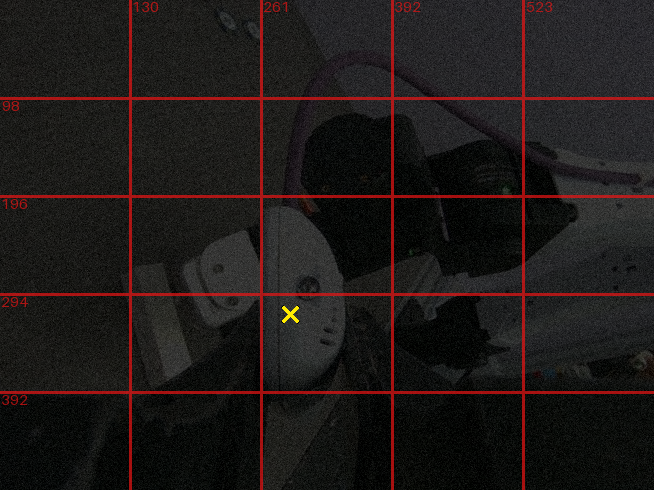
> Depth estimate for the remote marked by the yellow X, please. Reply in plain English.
The depth of the remote marked by the yellow X is 10 cm.
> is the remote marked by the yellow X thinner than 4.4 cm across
yes
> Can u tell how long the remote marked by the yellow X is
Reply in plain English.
From one end to the other, the remote marked by the yellow X is roughly 4 cm.
